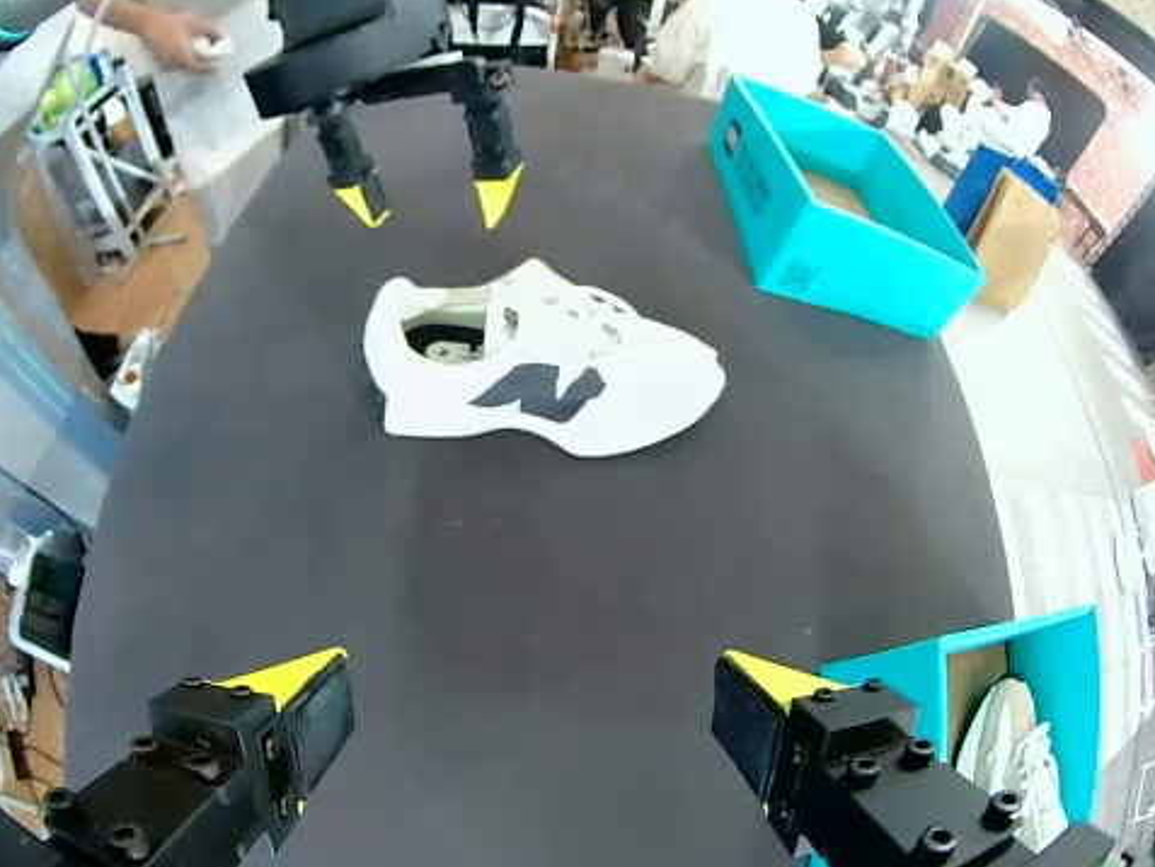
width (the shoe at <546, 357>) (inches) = 4.8
